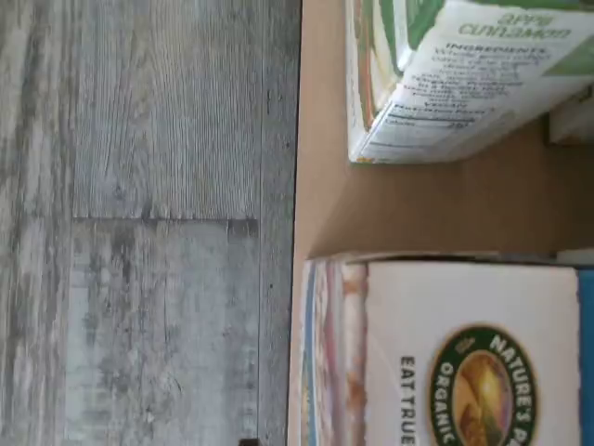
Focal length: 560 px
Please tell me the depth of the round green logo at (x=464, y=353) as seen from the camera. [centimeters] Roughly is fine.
11 cm, roughly.
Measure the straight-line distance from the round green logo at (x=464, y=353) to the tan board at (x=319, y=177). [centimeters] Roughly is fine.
Around 21 cm.
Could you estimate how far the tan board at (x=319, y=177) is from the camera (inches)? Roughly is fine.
12 in.
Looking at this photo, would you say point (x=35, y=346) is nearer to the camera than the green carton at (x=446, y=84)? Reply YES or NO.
NO.
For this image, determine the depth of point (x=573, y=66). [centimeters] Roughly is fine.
15 cm, roughly.
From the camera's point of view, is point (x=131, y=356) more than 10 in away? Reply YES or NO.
YES.
